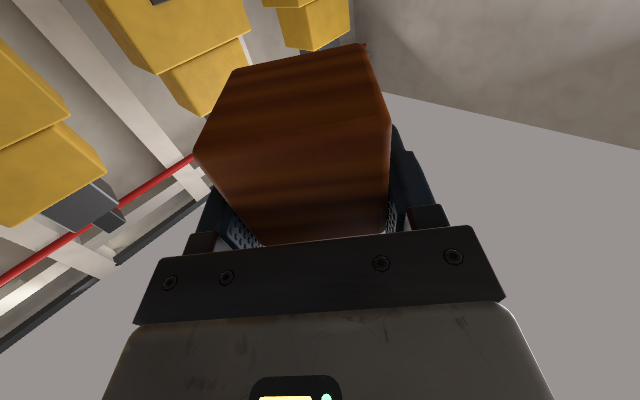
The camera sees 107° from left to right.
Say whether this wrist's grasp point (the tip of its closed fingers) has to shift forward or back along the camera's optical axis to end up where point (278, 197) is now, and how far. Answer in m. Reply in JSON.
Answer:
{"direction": "back", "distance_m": 0.046}

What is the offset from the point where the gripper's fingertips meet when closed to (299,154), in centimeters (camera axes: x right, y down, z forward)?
(-0.4, 0.7, -6.1)

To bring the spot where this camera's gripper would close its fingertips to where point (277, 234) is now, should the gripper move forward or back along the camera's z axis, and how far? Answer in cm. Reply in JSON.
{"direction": "back", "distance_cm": 2.7}

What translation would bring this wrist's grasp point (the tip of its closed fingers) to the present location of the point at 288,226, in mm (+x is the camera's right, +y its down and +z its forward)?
(-11, 31, -32)

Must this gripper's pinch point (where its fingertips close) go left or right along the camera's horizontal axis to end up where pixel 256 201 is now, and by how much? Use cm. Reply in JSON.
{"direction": "left", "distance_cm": 2.1}

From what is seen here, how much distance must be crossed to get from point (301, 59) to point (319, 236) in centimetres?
7.4

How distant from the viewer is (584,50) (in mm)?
3137

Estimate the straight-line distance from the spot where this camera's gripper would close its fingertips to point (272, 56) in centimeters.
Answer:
478.8

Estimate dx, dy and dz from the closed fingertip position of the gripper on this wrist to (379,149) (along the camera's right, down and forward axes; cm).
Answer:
(1.9, 0.5, -6.2)

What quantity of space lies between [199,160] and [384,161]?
5.5 centimetres

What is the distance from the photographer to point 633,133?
3.313 meters

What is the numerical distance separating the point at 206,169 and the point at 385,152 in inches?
2.14

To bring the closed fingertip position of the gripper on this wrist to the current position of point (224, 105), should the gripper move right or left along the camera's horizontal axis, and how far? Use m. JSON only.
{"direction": "left", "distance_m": 0.032}

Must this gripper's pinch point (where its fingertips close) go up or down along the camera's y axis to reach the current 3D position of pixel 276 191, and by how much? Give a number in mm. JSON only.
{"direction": "down", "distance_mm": 17}

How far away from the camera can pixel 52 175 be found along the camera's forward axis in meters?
1.860

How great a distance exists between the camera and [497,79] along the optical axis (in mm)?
3995

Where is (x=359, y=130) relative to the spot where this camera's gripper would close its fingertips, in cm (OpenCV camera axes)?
(1.2, 0.1, -6.6)

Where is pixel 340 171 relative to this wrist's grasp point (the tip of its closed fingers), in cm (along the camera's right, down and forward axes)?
(0.8, 1.1, -5.5)

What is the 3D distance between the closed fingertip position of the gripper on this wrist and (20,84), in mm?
2496

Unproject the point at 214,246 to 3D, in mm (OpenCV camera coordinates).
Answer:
(-37, 16, 83)
